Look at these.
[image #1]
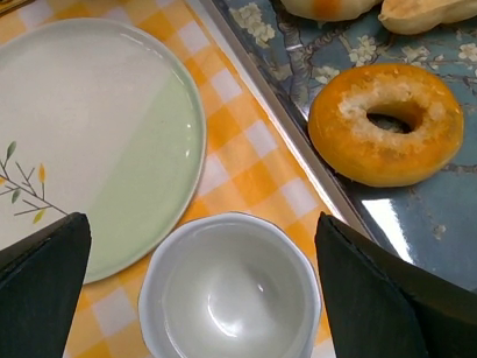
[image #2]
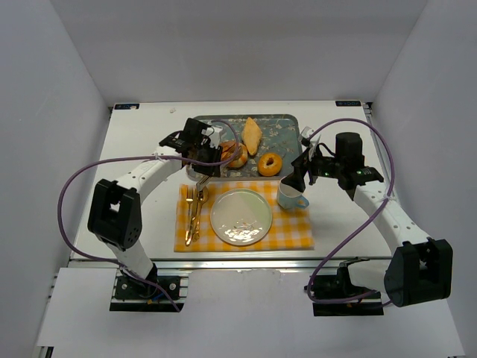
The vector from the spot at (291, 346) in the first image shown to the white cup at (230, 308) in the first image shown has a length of 48 millimeters.
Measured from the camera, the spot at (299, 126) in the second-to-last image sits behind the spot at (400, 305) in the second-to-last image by 242 millimeters.
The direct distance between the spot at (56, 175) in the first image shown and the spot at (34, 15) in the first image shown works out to 147 millimeters.
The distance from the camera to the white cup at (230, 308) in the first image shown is 238 millimeters.
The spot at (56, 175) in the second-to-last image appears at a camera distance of 331 millimeters.
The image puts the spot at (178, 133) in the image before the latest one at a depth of 333 millimeters.
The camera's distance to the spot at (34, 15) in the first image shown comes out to 375 millimeters.
